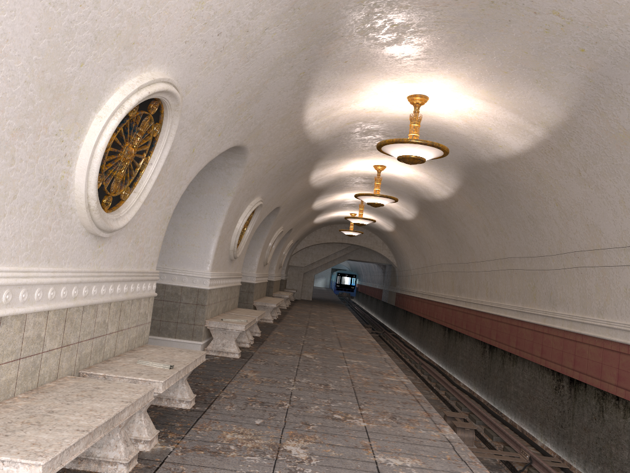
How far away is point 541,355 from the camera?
9.38 meters

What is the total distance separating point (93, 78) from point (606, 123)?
5304 millimetres

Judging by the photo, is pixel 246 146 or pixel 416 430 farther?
pixel 246 146

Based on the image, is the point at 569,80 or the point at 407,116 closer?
the point at 569,80

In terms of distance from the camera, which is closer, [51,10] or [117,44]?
[51,10]

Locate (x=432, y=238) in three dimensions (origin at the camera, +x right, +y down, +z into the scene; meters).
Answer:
(3.65, 0.05, 16.97)

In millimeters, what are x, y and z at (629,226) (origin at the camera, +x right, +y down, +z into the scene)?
(3831, -116, 6655)

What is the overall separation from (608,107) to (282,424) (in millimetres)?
4611

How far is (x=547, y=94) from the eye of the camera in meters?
6.28

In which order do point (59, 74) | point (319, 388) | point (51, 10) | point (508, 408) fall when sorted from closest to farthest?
1. point (51, 10)
2. point (59, 74)
3. point (319, 388)
4. point (508, 408)

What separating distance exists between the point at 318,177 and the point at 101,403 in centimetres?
983

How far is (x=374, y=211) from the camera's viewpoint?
2020 cm

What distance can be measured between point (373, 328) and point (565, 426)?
67.6 feet

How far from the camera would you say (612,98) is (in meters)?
5.55

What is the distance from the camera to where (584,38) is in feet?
16.5

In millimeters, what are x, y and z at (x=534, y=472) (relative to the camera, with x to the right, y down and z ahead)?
(2996, 3214, 7431)

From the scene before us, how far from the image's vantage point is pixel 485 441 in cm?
928

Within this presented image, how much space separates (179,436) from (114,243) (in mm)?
1589

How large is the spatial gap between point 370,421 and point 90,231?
10.7ft

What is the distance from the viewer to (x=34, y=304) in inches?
124

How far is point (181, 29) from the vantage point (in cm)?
357

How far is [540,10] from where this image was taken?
490 centimetres

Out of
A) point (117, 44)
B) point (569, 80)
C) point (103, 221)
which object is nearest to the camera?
point (117, 44)
